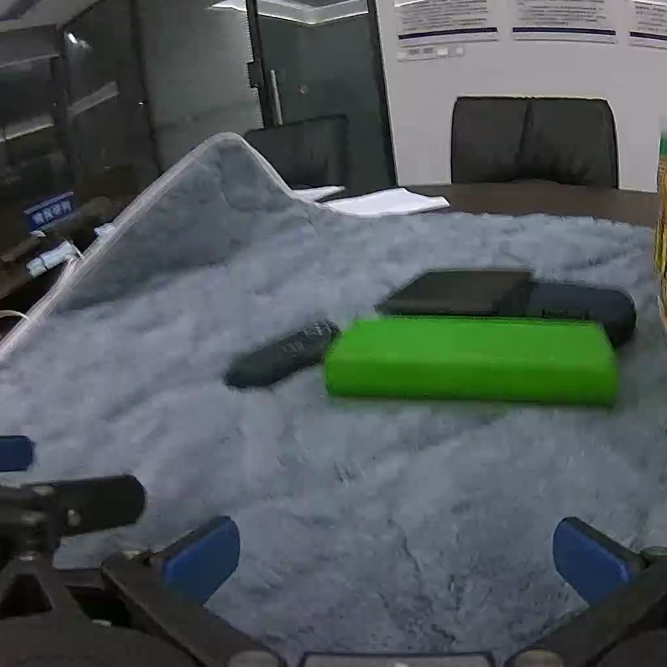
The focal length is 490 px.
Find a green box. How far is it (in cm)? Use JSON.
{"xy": [388, 356], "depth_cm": 25.1}
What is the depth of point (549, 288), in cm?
31.2
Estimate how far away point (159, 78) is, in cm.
288.0
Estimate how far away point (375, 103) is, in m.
2.628
